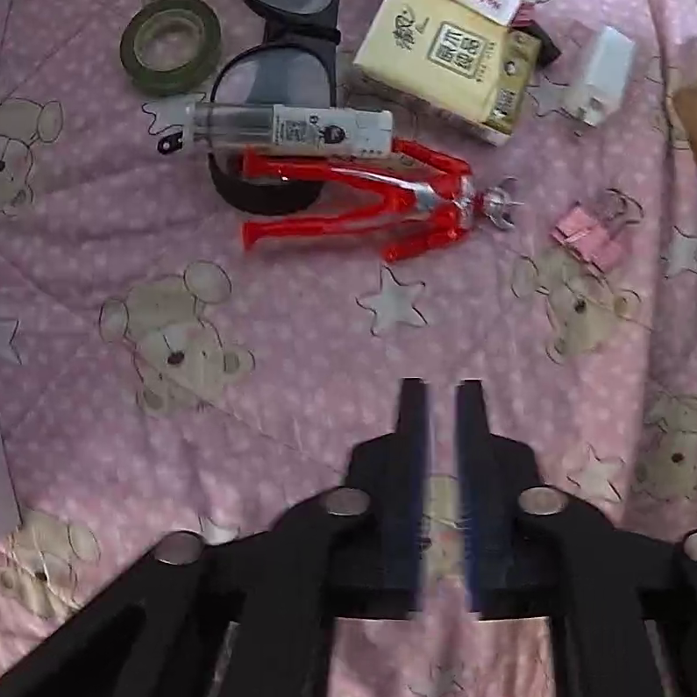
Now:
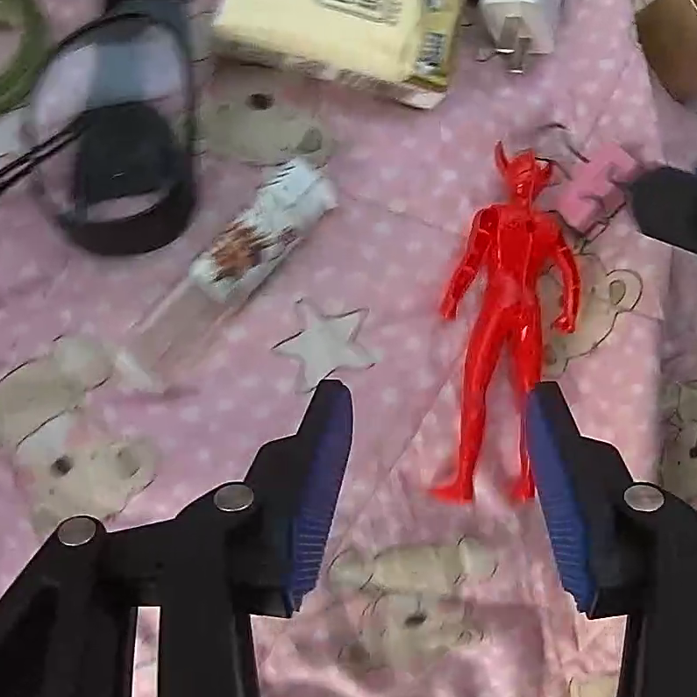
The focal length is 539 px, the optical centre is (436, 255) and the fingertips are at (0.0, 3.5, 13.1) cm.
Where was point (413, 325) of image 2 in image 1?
[459, 302]
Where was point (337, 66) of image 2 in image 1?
[436, 105]
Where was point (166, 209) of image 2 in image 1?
[297, 187]
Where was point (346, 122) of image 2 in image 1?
[435, 145]
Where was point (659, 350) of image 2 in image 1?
[651, 356]
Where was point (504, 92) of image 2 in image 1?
[551, 141]
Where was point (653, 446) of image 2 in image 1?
[634, 442]
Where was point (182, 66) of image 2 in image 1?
[328, 89]
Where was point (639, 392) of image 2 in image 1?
[631, 386]
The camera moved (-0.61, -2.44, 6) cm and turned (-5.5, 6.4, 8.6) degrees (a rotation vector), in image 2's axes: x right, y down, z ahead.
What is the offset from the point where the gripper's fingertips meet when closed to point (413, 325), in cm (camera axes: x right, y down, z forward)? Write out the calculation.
In image 1: (459, 302)
Lens distortion: small
Without the rotation = (459, 302) rotated by (5.5, -6.4, -8.6) degrees = (402, 251)
Parallax in y = 251 − 325 = -74 px
Pixels from centre = 251 − 255 = -4 px
Depth = (focal length × move down − pixels from centre × move ahead) ÷ parallax = (539 × (-2.44) − (-4) × 6) ÷ (-74) = (-1315.16 − (-24)) ÷ (-74) = -1291.16 ÷ (-74) = 17.4 cm
Right of the camera = (x − centre x) × depth ÷ focal length = (413 − 436) × 17.4 ÷ 539 = -0.7 cm
Down from the camera = (y − centre y) × depth ÷ focal length = (325 − 255) × 17.4 ÷ 539 = 2.3 cm
Offset = (right, down, depth) − fingertips = (-0.7, 2.3, 17.4) − (0.0, 3.5, 13.1) = (-0.7, -1.2, 4.3) cm
Is that point where the fingertips would close? no
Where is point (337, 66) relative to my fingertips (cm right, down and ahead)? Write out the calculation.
In image 1: (436, 105)
Lens distortion: too large to triangulate
Estimated depth ≈ 15.3 cm
Right of the camera ≈ -3.0 cm
Down from the camera ≈ -5.7 cm
Offset = (right, down, depth) − fingertips = (-3.0, -5.7, 15.3) − (0.0, 3.5, 13.1) = (-3.0, -9.2, 2.2) cm
Is that point where the fingertips would close? no
